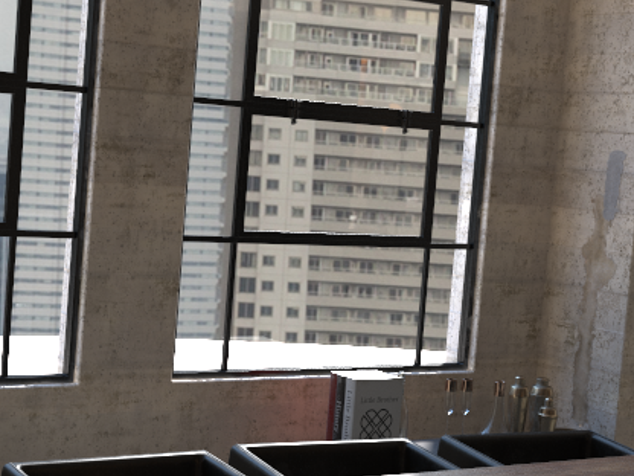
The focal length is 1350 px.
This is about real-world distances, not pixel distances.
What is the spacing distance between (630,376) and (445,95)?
1680mm

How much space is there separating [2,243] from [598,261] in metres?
3.09

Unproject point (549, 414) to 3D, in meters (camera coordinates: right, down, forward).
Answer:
(1.12, 0.85, 6.66)

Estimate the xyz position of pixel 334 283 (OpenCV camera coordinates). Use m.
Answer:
(0.08, 0.22, 6.59)

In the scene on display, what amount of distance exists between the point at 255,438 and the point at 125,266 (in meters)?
1.09

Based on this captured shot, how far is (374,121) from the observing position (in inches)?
261

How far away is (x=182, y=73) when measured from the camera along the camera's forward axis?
591 cm

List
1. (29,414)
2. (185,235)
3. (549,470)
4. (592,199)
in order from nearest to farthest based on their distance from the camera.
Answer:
(549,470)
(29,414)
(185,235)
(592,199)

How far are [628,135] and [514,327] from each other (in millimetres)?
1163

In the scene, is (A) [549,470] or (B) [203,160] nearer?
(A) [549,470]

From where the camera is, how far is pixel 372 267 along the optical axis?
6716mm

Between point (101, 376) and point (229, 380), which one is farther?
point (229, 380)

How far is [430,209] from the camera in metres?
6.88

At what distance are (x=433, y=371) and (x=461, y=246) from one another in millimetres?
656

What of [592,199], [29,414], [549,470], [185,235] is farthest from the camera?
[592,199]

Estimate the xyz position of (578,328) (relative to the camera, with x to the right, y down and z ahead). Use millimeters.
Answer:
(1344, 467, 7097)

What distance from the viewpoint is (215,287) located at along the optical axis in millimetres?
6208

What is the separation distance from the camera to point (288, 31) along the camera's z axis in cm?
629

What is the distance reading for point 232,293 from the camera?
20.5ft

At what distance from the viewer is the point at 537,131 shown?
282 inches

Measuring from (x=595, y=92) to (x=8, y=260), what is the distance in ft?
10.5

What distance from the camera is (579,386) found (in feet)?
23.2

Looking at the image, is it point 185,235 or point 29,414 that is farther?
point 185,235
